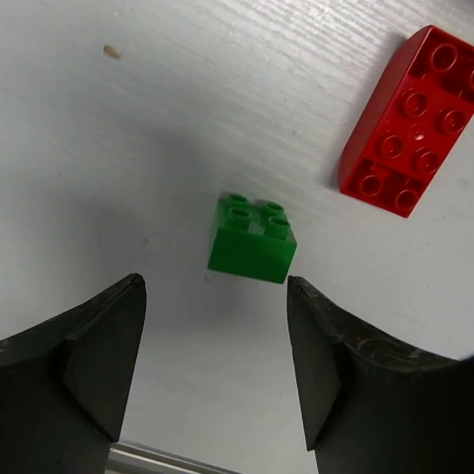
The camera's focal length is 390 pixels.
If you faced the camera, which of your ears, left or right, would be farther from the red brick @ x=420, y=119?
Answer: Right
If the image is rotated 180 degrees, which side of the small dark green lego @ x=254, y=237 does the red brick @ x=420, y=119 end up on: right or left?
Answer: Left
